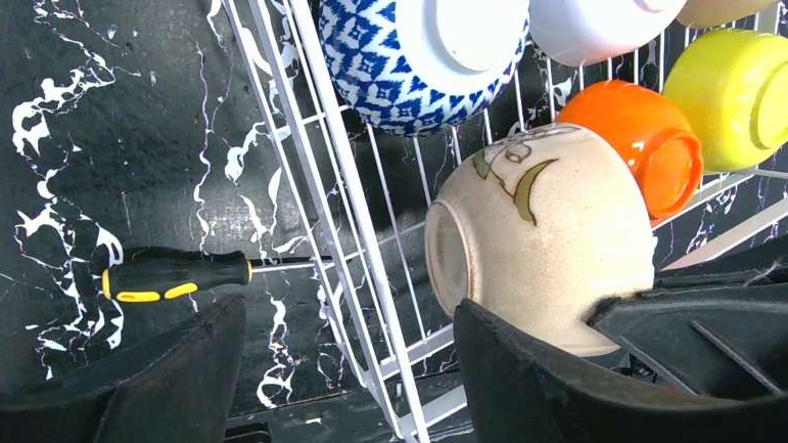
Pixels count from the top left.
The image puts the dish rack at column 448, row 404 at a depth of 253 mm.
Relative to the jaws, the side-to-side position of the orange bowl at column 635, row 118 is 174 mm right.
The left/right displacement of the yellow-green bowl at column 731, row 81 relative to the tool tip is 259 mm right.
The black-and-yellow screwdriver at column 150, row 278 sits 252 mm from the camera.
Laterally, the dish rack lies away from the gripper tips by 56 mm right.
Measured sideways from the fingers, the position of the black-and-yellow screwdriver is 115 mm left.
